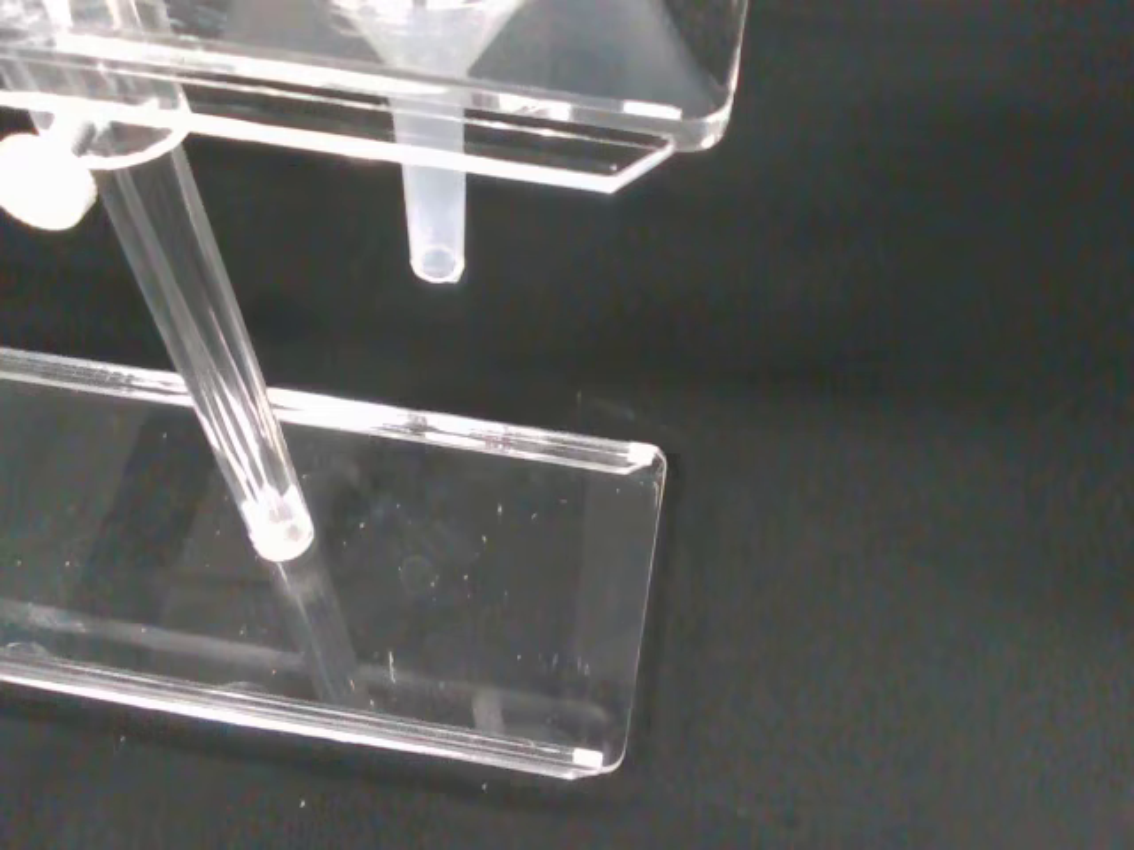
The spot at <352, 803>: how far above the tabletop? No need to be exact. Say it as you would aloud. Zero centimetres.
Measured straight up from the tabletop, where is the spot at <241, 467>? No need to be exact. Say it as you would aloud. Five centimetres.
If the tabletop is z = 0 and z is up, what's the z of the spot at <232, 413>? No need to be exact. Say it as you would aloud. Seven centimetres.
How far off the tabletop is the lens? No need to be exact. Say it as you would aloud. Twenty-six centimetres.
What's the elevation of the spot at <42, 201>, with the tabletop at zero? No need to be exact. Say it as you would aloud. Fifteen centimetres.
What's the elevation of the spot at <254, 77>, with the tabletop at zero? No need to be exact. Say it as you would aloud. Eighteen centimetres.
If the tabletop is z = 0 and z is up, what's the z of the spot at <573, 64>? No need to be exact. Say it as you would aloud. Nineteen centimetres.
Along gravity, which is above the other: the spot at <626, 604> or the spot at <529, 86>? The spot at <529, 86>.
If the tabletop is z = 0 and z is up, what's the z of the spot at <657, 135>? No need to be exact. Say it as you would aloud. Eighteen centimetres.
